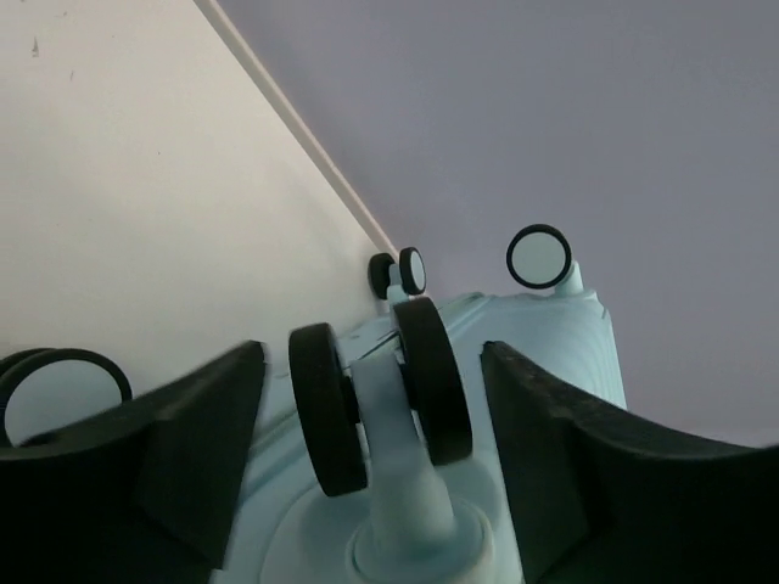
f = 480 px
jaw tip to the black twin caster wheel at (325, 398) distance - 3.9cm
